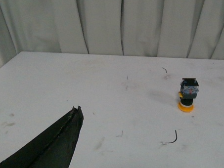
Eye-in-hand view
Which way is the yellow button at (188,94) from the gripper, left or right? Right
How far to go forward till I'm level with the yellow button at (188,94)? 0.280 m
